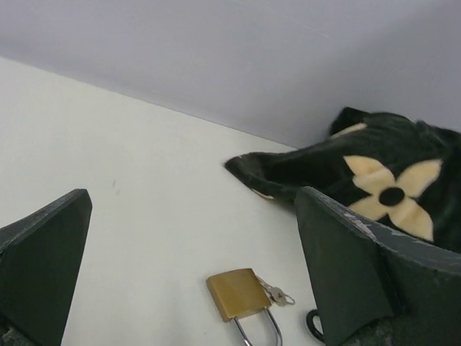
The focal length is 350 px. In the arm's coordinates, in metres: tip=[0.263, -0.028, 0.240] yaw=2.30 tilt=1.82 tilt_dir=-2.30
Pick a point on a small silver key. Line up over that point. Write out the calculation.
Small silver key: at (275, 295)
Spot straight below the gripper: below the image
Offset right in the image ≈ 0.207 m
Offset up in the image ≈ 0.141 m
Image right, in the arm's axes = (cos(yaw), sin(yaw)) = (cos(2.30), sin(2.30)) = (-0.666, 0.746)
Image up, in the arm's axes = (-sin(yaw), cos(yaw)) = (-0.746, -0.666)
Move = offset right × image right + offset up × image up = 0.207 × (-0.666, 0.746) + 0.141 × (-0.746, -0.666) = (-0.243, 0.061) m
Goal = tip + move = (0.263, -0.028) + (-0.243, 0.061) = (0.020, 0.033) m
Distance to move = √((-0.243)² + 0.061²) = 0.251 m
Already lined up (within 0.02 m)? 0.251 ≥ 0.02, so no
